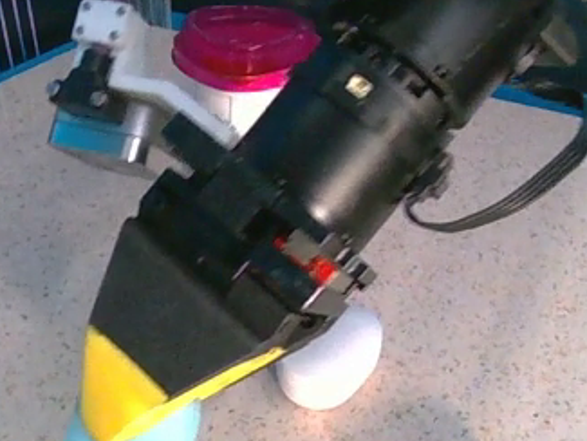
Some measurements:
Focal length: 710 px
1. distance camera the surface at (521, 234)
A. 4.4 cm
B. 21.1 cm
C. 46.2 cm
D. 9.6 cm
C
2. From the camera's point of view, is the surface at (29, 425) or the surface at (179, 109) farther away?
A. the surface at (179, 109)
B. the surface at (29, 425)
B
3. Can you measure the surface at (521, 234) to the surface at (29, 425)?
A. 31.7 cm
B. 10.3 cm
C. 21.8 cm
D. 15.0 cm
A
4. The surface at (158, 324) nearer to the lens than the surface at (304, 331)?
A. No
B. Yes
B
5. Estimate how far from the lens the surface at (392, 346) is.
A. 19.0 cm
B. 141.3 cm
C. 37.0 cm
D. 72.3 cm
C
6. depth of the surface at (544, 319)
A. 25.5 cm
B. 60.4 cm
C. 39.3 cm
C
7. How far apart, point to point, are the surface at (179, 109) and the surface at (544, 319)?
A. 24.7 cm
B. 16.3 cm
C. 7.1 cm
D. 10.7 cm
A
